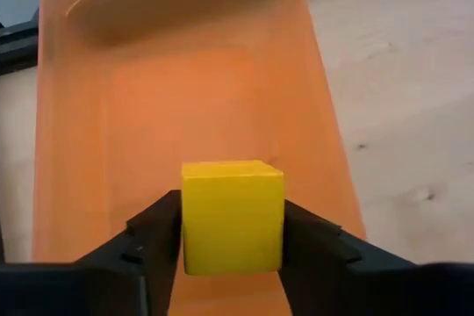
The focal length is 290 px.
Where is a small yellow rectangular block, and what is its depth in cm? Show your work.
Location: (233, 197)
Edges: (182, 219), (282, 216)
Apparent size = sqrt((282 - 182)**2 + (219 - 216)**2) = 100 px
Real size ~ 3.0 cm
Depth = focal length * real size / apparent size = 290 * 3.0 / 100 = 8.7 cm
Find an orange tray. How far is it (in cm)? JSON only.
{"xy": [183, 82], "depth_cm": 19.6}
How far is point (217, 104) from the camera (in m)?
0.192
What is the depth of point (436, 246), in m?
0.167
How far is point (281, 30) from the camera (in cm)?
20.5
